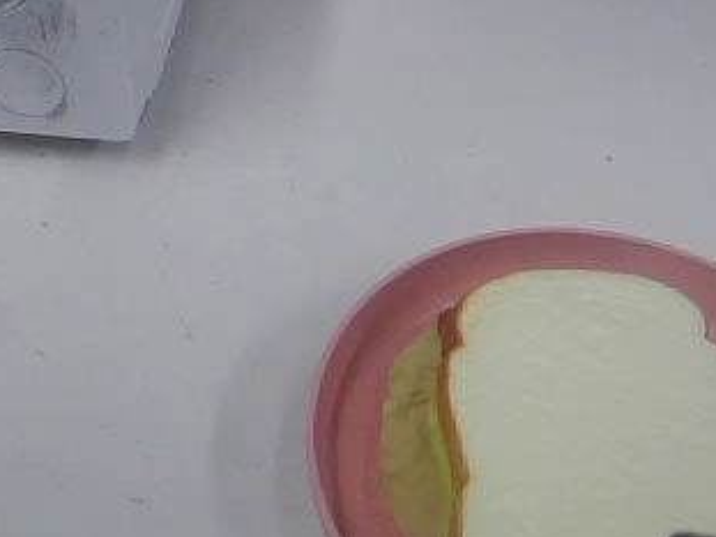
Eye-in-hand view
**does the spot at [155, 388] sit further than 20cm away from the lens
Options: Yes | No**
Yes

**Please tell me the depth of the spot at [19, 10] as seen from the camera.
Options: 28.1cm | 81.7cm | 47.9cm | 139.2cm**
47.9cm

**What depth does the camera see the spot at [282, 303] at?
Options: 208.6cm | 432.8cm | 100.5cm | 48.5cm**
48.5cm

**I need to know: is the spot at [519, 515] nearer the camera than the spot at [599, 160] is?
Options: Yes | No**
Yes

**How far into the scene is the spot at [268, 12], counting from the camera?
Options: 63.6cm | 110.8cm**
63.6cm

